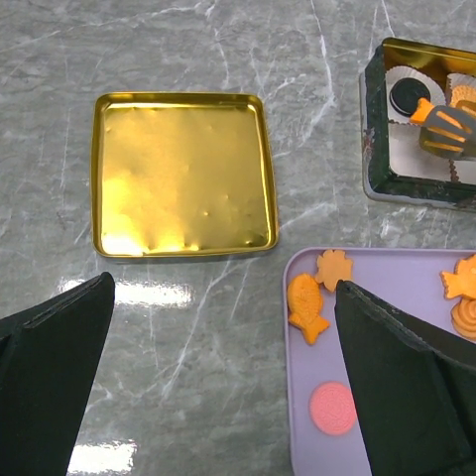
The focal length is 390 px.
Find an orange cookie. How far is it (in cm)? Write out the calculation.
Pixel: (333, 265)
Endpoints: (334, 250), (334, 292)
Span in pixels = 292 − 250 = 42 px
True span ≈ 4.0 cm
Depth = focal length × true span ÷ span in pixels = 390 × 4.0 ÷ 42 = 37.1 cm
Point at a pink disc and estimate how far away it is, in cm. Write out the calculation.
Pixel: (333, 414)
Endpoints: (327, 383), (337, 434)
Span in pixels = √((337 − 327)² + (434 − 383)²) = 52 px
True span ≈ 4.3 cm
Depth = focal length × true span ÷ span in pixels = 390 × 4.3 ÷ 52 = 32.2 cm
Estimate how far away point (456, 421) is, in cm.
6.7
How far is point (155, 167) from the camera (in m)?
0.391
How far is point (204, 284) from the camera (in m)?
0.366
